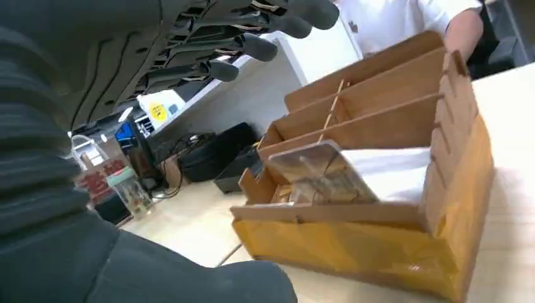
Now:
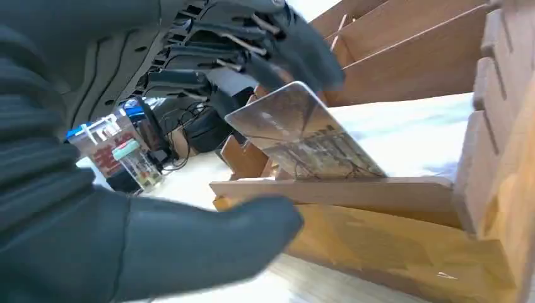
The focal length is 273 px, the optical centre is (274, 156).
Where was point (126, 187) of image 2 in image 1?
[110, 216]
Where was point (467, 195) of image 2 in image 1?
[427, 211]
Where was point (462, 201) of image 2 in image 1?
[424, 214]
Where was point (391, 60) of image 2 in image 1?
[378, 121]
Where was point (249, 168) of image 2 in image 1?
[261, 196]
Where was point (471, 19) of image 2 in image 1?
[428, 102]
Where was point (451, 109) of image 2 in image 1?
[418, 158]
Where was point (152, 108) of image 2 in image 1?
[145, 136]
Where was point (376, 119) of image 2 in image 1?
[368, 162]
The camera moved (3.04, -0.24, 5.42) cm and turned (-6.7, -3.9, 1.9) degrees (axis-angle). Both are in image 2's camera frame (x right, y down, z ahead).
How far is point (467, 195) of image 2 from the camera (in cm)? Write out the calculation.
Match in image 1: (427, 211)
Lens distortion: small
Corrected for the turn = (427, 211) rotated by (6.7, 3.9, -1.9) degrees = (451, 174)
Shift in y = 174 - 195 = -21 px
Pixels from centre = 174 - 156 = 18 px
Depth = (focal length · move down - pixels from centre · move ahead) / shift = (273 · (-0.24) - 18 · 5.42) / (-21) = (-65.52 - 97.56) / (-21) = -163.08 / (-21) = 7.8 cm
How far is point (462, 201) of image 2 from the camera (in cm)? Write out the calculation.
Match in image 1: (424, 214)
Lens distortion: small
Corrected for the turn = (424, 214) rotated by (6.7, 3.9, -1.9) degrees = (448, 178)
Shift in y = 178 - 201 = -23 px
Pixels from centre = 178 - 156 = 22 px
Depth = (focal length · move down - pixels from centre · move ahead) / shift = (273 · (-0.24) - 22 · 5.42) / (-23) = (-65.52 - 119.24) / (-23) = -184.76 / (-23) = 8.0 cm
